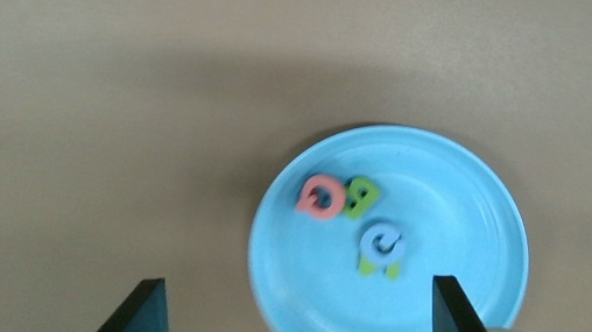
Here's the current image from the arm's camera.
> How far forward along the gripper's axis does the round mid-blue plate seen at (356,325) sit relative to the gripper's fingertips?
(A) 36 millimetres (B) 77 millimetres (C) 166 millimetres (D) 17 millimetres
C
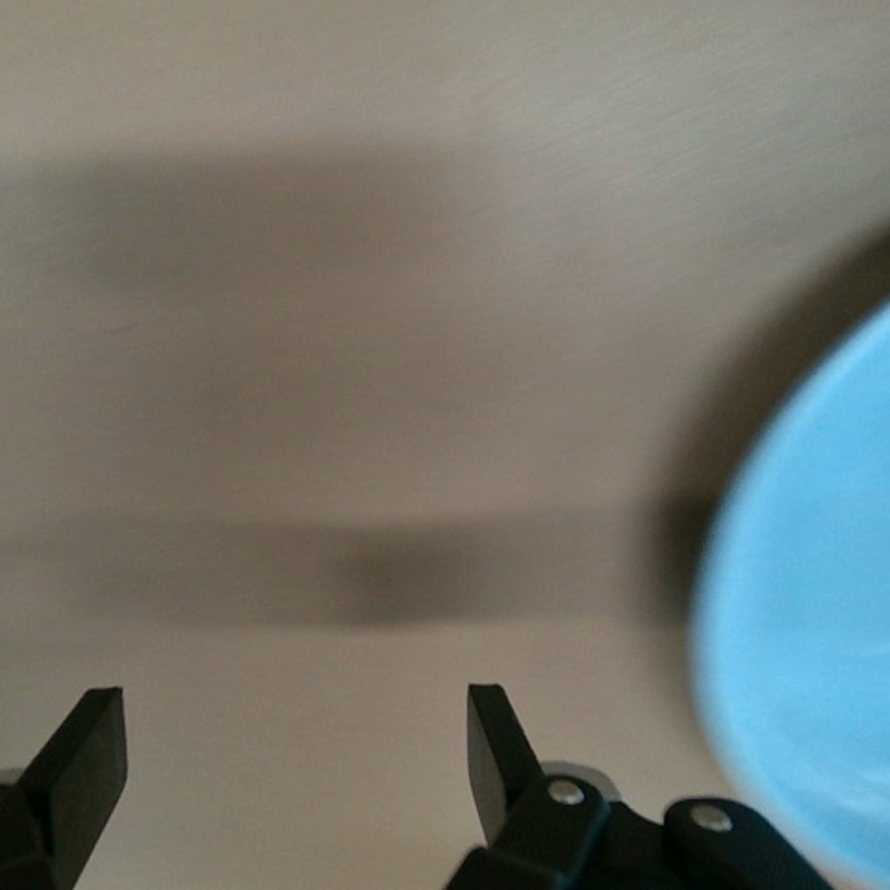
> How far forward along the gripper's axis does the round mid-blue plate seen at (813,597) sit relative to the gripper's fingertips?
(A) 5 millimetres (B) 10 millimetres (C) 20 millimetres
C
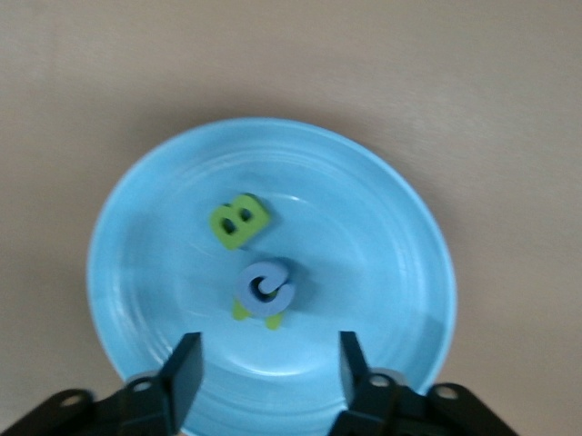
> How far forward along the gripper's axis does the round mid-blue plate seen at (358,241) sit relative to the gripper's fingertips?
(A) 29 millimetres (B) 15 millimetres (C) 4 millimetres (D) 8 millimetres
A
